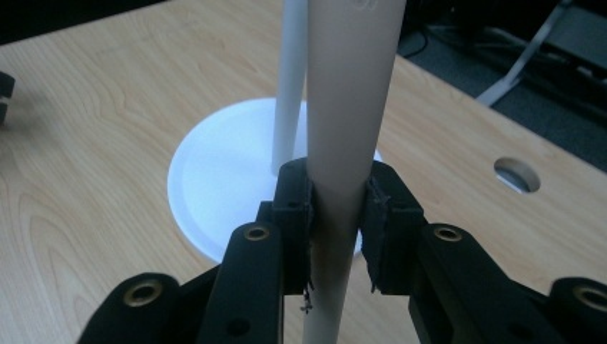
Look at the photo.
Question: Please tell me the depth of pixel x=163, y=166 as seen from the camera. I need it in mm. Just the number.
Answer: 305

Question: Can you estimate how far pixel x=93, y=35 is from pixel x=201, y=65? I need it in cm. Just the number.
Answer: 16.6

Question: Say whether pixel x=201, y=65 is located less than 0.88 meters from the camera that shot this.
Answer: yep

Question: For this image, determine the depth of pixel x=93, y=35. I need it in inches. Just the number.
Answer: 16.9

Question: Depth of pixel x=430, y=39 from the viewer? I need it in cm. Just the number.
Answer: 162.1

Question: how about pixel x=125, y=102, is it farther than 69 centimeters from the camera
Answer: nope

